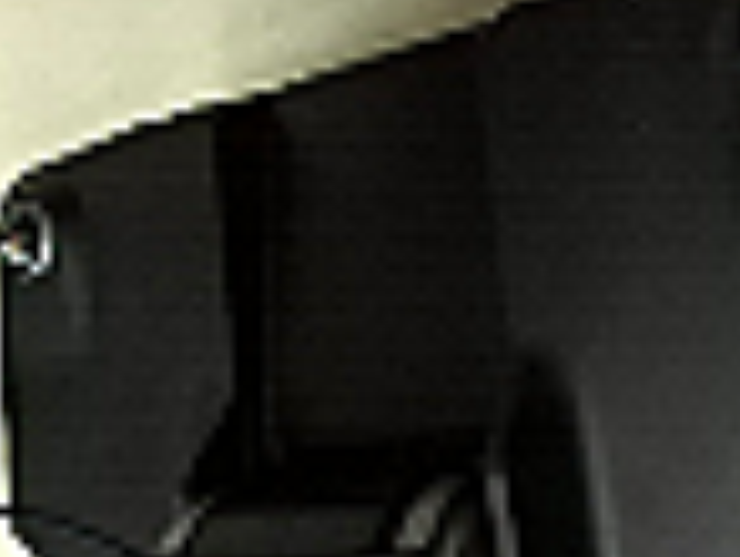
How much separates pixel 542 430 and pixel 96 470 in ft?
1.119

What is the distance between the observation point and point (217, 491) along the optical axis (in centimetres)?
57.6

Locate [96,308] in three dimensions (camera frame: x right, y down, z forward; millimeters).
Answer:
(-185, 21, 670)

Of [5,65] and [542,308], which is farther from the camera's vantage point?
[5,65]

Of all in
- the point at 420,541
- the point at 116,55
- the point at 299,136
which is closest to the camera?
the point at 420,541

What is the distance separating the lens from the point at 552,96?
471 millimetres

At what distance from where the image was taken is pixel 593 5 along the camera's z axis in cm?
46.0

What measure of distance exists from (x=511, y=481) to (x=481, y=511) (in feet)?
0.081

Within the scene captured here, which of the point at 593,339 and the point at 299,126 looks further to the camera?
the point at 299,126

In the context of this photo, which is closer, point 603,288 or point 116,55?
point 603,288

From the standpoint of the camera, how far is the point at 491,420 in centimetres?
50.4

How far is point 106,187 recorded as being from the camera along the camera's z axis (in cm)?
67.1

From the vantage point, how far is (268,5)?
932 mm

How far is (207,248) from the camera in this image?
61.2 cm

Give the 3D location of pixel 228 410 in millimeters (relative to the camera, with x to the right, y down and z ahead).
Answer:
(-86, 82, 593)

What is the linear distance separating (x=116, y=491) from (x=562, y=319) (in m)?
0.347

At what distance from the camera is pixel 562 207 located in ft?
1.526

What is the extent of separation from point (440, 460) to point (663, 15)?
0.836ft

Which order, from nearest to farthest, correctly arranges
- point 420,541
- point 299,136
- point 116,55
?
point 420,541 < point 299,136 < point 116,55

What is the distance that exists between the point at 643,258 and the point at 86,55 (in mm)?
807

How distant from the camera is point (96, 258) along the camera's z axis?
67.3 centimetres

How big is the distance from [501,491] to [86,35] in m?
0.825

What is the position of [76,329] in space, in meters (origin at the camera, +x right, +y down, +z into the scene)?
(-0.201, 0.036, 0.681)
